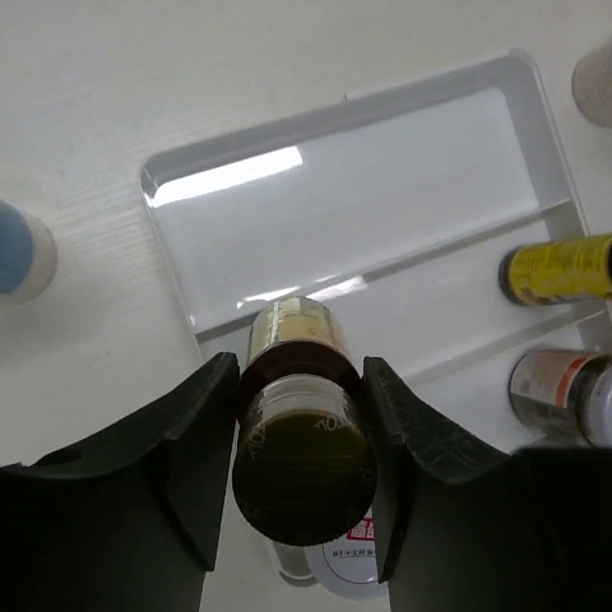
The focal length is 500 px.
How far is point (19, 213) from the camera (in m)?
0.260
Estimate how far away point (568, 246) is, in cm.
29.3
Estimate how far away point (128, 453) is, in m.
0.076
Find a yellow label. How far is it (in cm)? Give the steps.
Pixel: (566, 270)
Endpoints: (561, 241), (566, 301)
Size in the image = √((566 - 561)² + (301 - 241)²) = 60 px
Actual size ≈ 3.6 cm
Depth = focal length × actual size / size in the image = 500 × 3.6 / 60 = 30.0 cm
